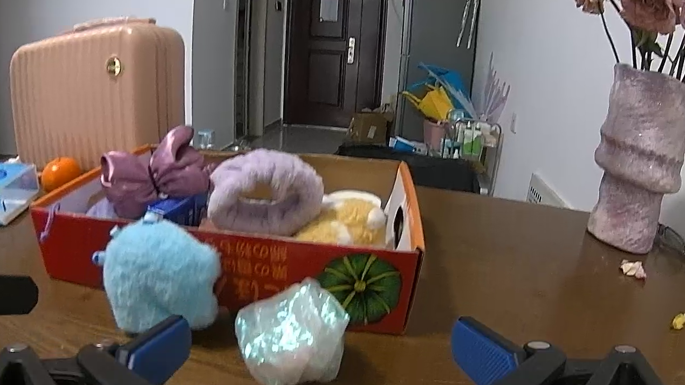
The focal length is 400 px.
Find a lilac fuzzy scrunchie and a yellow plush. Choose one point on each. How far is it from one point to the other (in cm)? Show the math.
Lilac fuzzy scrunchie: pixel (295, 184), depth ≈ 31.3 cm
Yellow plush: pixel (353, 216), depth ≈ 34.1 cm
Offset in the image plane ≈ 5.3 cm
Depth offset = 34.1 − 31.3 = 2.8 cm
Distance = √(offset in the image plane² + depth offset²) = √(5.3² + 2.8²) = 6.0 cm
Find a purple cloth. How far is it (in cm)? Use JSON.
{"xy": [134, 184], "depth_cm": 33.4}
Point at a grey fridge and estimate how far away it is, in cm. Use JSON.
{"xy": [433, 12], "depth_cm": 257.2}
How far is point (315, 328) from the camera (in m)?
0.211
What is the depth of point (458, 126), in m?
1.861
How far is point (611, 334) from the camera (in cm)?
27.7
